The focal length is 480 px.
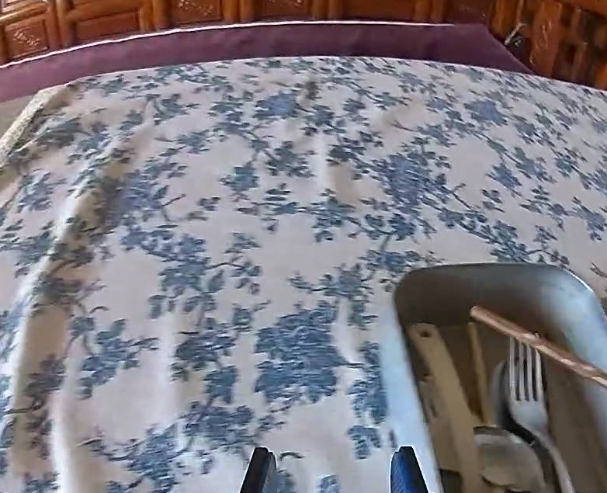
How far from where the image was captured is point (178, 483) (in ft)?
0.694

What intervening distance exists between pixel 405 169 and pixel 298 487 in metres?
0.290

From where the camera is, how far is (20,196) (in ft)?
1.299

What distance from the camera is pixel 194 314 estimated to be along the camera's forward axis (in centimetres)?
29.0

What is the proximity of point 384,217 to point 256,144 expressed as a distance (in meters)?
0.152

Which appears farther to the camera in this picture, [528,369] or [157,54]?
[157,54]

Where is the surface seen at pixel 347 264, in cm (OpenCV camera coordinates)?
(3.0, 1.2, 32.3)

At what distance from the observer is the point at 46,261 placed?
320 millimetres

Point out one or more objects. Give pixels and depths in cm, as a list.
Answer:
- blue-flowered white tablecloth (150,297): 30.0 cm

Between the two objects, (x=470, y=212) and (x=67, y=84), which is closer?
(x=470, y=212)

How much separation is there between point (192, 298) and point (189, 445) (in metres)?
0.101

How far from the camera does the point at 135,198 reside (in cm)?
38.1

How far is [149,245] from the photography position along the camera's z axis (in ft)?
1.100

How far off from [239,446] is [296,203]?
19.9 cm

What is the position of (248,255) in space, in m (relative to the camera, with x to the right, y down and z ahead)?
(-0.038, 0.005, 0.329)

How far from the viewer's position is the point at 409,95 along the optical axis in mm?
529

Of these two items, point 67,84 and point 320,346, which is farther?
point 67,84

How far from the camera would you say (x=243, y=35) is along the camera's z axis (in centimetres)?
103.0
